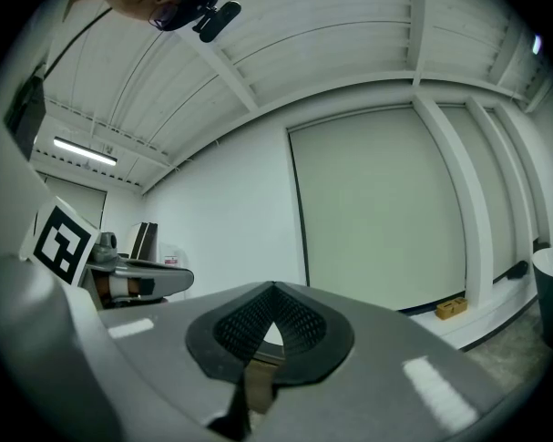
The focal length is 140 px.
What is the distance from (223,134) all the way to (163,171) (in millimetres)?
1495

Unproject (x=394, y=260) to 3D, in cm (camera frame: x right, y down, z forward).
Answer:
(93.5, 32.1, 87.3)

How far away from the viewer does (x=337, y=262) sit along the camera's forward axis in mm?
1074

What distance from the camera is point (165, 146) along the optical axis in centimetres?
161.2

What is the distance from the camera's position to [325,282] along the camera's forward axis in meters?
1.09

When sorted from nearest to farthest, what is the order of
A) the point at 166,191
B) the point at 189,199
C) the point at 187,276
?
the point at 187,276
the point at 189,199
the point at 166,191

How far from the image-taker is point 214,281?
1324 mm

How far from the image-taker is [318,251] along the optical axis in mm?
1153

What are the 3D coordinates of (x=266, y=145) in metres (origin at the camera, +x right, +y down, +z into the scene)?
(-0.103, -0.775, 1.282)

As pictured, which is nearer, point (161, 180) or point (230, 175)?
point (230, 175)

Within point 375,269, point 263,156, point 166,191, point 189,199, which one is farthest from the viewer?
point 166,191

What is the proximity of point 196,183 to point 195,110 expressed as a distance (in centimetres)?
93.6

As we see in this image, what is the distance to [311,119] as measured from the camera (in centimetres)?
123.9

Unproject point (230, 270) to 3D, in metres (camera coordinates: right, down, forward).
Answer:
(-0.452, 0.483, 1.258)

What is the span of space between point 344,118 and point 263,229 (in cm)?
140.6

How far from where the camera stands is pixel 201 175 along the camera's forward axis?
1647 mm

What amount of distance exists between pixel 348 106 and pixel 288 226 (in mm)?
1373

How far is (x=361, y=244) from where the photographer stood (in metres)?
1.01

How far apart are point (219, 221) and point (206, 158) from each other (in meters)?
0.99

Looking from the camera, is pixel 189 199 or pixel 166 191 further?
pixel 166 191

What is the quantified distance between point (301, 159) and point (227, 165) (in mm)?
843

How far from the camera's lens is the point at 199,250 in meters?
1.48

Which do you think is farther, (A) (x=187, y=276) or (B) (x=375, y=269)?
(B) (x=375, y=269)
